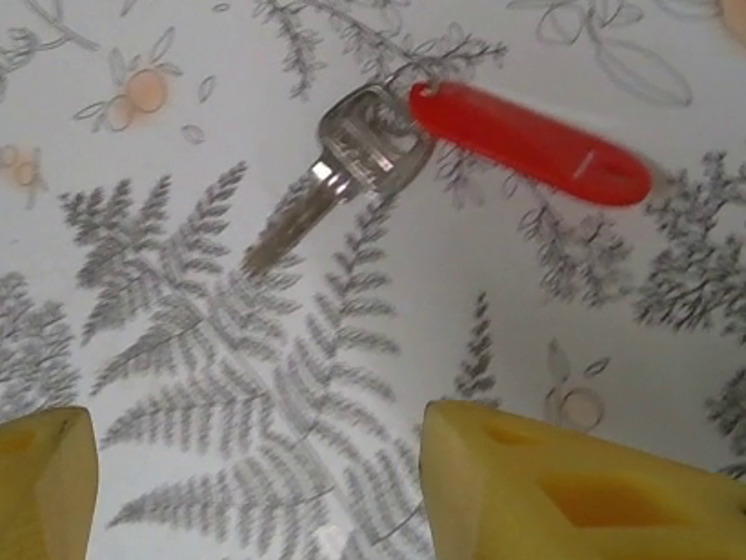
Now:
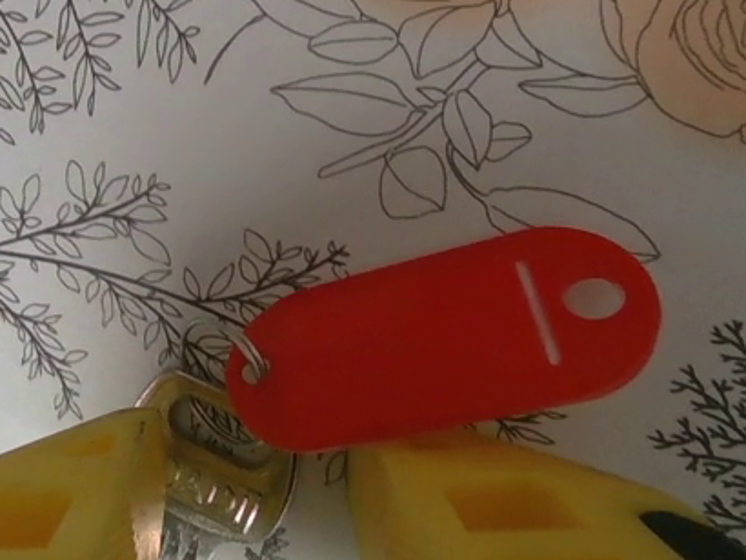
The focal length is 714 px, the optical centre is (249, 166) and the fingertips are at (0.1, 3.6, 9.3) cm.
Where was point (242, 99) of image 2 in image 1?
out of view
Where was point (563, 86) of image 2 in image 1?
out of view
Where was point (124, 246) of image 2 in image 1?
[377, 12]
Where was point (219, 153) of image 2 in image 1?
out of view
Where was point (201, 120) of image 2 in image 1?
out of view
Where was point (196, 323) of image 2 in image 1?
[400, 65]
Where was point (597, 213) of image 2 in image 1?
[665, 68]
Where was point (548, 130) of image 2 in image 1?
[653, 16]
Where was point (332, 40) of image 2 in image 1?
out of view
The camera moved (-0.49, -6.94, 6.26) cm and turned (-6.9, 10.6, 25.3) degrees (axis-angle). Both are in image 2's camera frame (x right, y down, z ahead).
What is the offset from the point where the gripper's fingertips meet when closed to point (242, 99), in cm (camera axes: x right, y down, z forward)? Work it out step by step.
In image 1: out of view, so can't triangulate
Depth ≈ 9.4 cm
Right of the camera = (x - centre x) * depth / focal length = (242 - 249) * 9.4 / 714 = -0.1 cm
Down from the camera = (y - centre y) * depth / focal length = (99 - 166) * 9.4 / 714 = -0.9 cm
Offset = (right, down, depth) - fingertips = (-0.1, -0.9, 9.4) - (0.1, 3.6, 9.3) = (-0.2, -4.5, 0.1) cm
Is that point where the fingertips would close? no
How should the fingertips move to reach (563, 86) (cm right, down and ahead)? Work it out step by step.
In image 1: out of view, so can't triangulate
Depth ≈ 8.4 cm
Right of the camera = (x - centre x) * depth / focal length = (563 - 249) * 8.4 / 714 = 3.7 cm
Down from the camera = (y - centre y) * depth / focal length = (86 - 166) * 8.4 / 714 = -0.9 cm
Offset = (right, down, depth) - fingertips = (3.7, -0.9, 8.4) - (0.1, 3.6, 9.3) = (3.6, -4.5, -0.9) cm
Is that point where the fingertips would close? no
